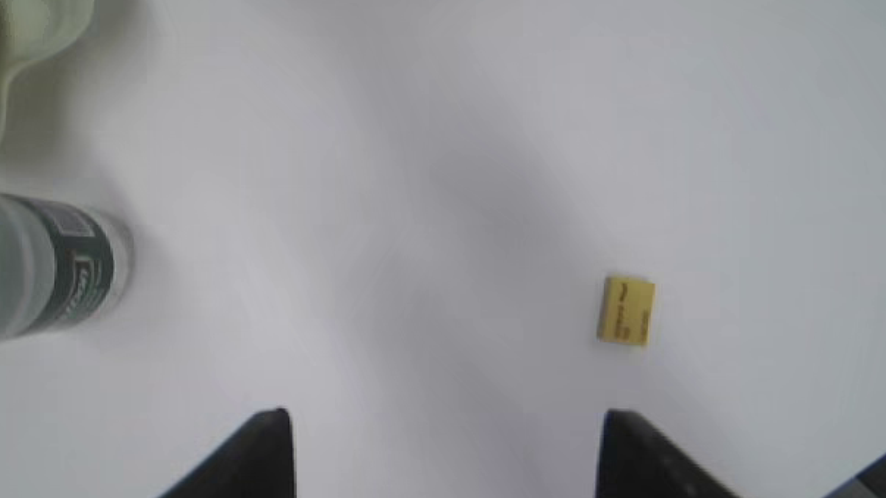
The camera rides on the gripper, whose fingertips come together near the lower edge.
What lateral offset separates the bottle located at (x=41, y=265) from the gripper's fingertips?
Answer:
Estimate: 14.0 centimetres left.
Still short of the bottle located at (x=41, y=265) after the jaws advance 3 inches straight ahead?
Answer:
Yes.
